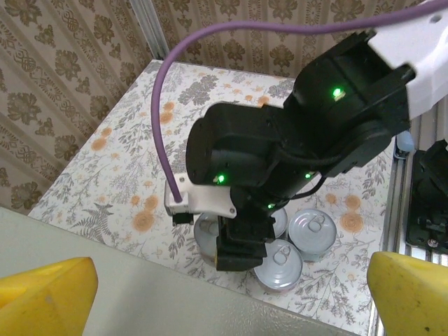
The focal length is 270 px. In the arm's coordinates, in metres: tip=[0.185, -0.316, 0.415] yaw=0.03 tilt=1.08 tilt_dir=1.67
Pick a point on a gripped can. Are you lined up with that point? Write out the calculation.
Gripped can: at (203, 235)
Going straight down, the gripper lands at: (246, 295)
Error right in the picture ≈ -0.072 m
Error up in the picture ≈ 0.114 m
Picture right, in the arm's axes = (cos(yaw), sin(yaw)) = (cos(0.03), sin(0.03)) = (1.000, 0.030)
Picture up, in the arm's axes = (-sin(yaw), cos(yaw)) = (-0.030, 1.000)
Move = error right × picture right + error up × picture up = -0.072 × (1.000, 0.030) + 0.114 × (-0.030, 1.000) = (-0.075, 0.112) m
Target = tip + move = (0.185, -0.316) + (-0.075, 0.112) = (0.110, -0.204) m
Distance to move = √((-0.075)² + 0.112²) = 0.135 m
Lined up (within 0.02 m)? 0.135 ≥ 0.02, so no
